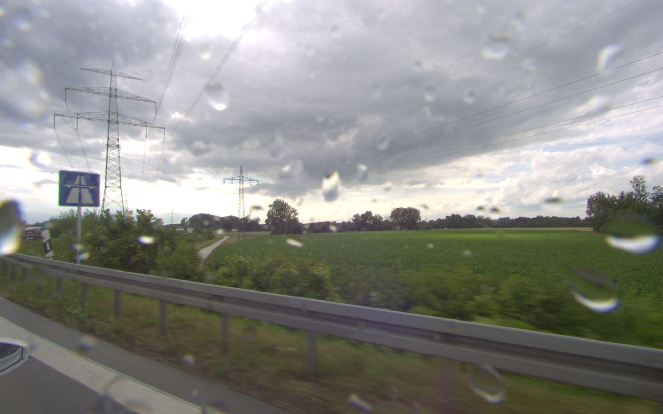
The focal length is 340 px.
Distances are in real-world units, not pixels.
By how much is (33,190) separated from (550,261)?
149 ft

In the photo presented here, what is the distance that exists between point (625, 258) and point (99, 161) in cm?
5420

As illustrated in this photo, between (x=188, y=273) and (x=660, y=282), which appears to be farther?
(x=660, y=282)

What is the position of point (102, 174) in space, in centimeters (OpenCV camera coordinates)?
(-595, -98, 877)

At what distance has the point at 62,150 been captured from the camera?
8336mm

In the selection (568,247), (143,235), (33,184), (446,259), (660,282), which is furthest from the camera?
(568,247)

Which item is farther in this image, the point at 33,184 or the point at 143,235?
the point at 143,235

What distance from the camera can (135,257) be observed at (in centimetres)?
1079

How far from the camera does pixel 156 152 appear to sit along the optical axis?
29.6ft

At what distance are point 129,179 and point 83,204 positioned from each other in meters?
1.19

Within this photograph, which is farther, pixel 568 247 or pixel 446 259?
pixel 568 247

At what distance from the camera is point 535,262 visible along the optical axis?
3631 cm

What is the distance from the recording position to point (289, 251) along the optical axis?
60237mm

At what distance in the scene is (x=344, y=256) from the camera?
45.6 metres

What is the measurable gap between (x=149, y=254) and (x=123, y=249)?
75 centimetres

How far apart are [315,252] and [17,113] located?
50.4 meters

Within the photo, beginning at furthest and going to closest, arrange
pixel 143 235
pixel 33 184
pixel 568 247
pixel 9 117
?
pixel 568 247
pixel 143 235
pixel 33 184
pixel 9 117

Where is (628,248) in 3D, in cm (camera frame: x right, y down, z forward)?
(4872, 561, 5566)

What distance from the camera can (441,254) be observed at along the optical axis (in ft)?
160

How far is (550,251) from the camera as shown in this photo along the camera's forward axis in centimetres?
5240

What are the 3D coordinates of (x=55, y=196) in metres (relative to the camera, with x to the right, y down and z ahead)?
(-6.64, -0.38, 8.15)

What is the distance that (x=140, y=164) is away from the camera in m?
9.06

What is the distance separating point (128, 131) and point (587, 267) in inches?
1534
